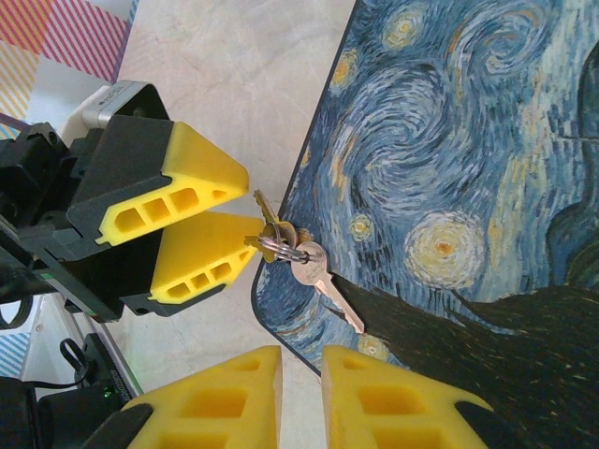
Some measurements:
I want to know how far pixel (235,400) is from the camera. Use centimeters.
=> 7.0
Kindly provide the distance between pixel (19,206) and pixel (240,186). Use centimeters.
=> 8.7
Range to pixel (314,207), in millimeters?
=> 143
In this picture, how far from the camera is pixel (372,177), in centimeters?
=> 12.7
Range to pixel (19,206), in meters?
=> 0.143
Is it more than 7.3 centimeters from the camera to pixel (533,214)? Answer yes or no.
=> Yes.
